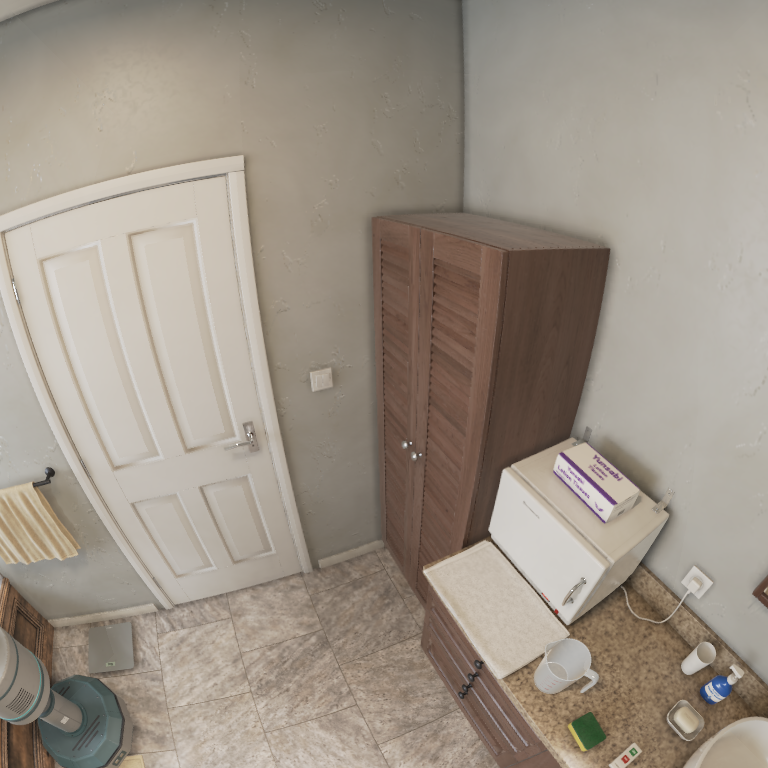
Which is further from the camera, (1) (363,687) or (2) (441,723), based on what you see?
(1) (363,687)

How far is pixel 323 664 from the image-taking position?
5.184ft

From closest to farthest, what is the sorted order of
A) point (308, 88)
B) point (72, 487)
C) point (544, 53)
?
1. point (544, 53)
2. point (308, 88)
3. point (72, 487)

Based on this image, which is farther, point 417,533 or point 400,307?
point 417,533

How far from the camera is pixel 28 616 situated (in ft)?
4.237

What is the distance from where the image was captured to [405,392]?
56.40 inches

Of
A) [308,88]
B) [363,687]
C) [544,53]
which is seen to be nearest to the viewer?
[544,53]

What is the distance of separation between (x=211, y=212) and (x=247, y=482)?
1116mm

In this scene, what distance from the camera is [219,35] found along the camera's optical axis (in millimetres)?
823

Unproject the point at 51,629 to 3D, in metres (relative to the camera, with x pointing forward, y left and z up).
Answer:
(1.437, 1.941, -1.433)

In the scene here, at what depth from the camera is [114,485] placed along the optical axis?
135.4cm

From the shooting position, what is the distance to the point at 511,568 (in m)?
1.122

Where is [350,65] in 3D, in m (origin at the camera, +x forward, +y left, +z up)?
(1.036, 0.112, 1.062)

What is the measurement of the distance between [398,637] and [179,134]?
2273 millimetres

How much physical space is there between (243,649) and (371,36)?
2.678 metres

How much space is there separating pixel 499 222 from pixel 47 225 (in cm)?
148.0

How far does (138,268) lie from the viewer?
1.087 m

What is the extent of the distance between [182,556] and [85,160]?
1.738 meters

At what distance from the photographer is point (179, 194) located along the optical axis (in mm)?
1033

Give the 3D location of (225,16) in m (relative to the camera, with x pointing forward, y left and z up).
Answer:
(0.794, 0.490, 1.137)

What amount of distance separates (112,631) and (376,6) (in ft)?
10.188

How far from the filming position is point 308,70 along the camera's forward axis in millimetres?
996

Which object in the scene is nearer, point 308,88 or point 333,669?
point 308,88
